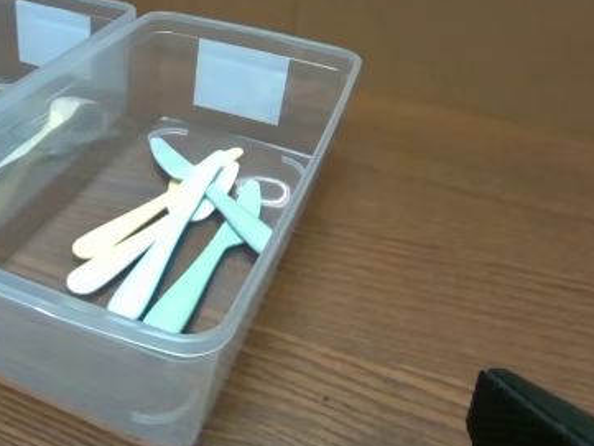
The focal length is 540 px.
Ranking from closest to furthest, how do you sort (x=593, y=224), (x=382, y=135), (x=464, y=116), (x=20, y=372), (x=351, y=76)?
(x=20, y=372) → (x=351, y=76) → (x=593, y=224) → (x=382, y=135) → (x=464, y=116)

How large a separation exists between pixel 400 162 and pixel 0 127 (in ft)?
1.121

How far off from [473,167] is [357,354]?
26.7 centimetres

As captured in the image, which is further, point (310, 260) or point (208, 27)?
point (208, 27)

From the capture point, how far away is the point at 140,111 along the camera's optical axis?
492 mm

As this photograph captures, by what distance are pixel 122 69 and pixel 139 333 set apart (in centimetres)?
30.7

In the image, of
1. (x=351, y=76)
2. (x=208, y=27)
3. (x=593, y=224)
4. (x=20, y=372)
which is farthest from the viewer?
(x=593, y=224)

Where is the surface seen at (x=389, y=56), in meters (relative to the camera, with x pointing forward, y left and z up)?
(0.596, -0.098, 0.182)

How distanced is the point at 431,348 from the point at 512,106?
0.367 m

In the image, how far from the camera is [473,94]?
60.5 centimetres

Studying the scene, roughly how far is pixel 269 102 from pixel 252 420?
278 mm

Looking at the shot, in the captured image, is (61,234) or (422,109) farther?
(422,109)

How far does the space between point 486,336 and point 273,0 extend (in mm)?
409

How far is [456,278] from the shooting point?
0.391 meters

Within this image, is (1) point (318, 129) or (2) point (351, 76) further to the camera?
(1) point (318, 129)

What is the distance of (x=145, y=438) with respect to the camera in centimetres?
24.9

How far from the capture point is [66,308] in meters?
0.187

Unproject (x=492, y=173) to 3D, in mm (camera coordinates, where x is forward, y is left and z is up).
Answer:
(514, -174, 46)

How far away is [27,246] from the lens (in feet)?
1.104

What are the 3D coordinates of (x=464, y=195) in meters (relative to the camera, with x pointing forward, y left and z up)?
(0.478, -0.139, 0.025)

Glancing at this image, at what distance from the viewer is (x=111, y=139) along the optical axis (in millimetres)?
454

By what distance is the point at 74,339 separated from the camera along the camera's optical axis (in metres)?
0.202

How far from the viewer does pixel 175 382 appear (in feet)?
0.672
